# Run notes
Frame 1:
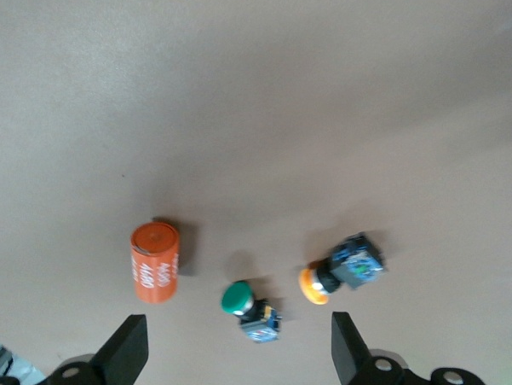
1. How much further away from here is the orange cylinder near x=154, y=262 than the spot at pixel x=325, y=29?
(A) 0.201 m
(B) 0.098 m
(B) 0.098 m
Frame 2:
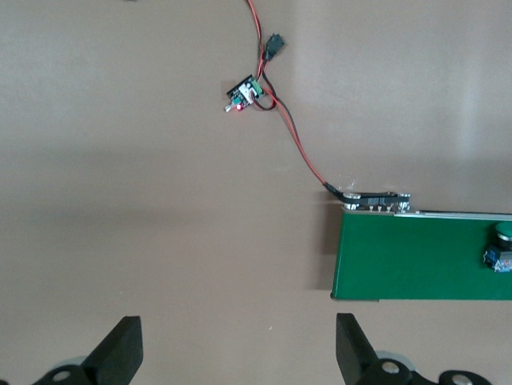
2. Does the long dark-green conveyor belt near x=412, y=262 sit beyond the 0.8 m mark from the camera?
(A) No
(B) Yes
(A) No
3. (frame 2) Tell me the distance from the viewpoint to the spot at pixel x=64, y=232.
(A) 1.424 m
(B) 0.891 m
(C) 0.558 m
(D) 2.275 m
(C) 0.558 m
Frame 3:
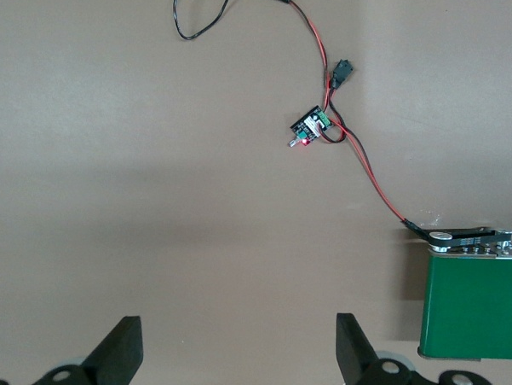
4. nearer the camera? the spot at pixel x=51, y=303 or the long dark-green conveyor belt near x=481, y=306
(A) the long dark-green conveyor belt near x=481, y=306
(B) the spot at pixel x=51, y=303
(A) the long dark-green conveyor belt near x=481, y=306
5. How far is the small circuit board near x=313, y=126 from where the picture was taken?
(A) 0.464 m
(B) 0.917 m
(A) 0.464 m
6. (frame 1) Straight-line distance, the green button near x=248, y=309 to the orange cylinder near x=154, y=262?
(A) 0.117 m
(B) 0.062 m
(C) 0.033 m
(A) 0.117 m
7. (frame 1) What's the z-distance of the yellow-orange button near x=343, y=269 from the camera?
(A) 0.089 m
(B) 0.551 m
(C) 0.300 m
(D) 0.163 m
(C) 0.300 m
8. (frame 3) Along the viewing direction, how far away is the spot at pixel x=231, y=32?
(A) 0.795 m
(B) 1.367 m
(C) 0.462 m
(C) 0.462 m
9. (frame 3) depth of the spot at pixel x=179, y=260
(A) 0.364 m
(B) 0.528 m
(B) 0.528 m
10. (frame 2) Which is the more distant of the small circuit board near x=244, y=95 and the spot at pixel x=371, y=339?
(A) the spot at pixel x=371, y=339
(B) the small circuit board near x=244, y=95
(A) the spot at pixel x=371, y=339
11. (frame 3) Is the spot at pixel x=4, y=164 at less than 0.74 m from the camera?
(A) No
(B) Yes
(B) Yes
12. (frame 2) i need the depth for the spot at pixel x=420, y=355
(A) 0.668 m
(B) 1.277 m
(A) 0.668 m
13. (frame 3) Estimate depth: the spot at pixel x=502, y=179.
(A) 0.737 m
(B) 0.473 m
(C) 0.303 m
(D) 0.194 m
(B) 0.473 m
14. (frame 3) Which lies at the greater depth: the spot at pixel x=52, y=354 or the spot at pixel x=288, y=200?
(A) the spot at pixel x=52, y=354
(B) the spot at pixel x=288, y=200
(A) the spot at pixel x=52, y=354
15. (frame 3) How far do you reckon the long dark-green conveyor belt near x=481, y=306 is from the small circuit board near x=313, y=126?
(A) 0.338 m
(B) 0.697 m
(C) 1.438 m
(A) 0.338 m
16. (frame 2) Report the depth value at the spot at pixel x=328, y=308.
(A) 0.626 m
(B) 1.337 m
(A) 0.626 m
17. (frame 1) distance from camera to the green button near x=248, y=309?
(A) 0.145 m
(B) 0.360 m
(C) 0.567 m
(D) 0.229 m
(B) 0.360 m
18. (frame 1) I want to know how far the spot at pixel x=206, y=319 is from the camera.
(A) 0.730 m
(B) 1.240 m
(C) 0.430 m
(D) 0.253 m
(C) 0.430 m
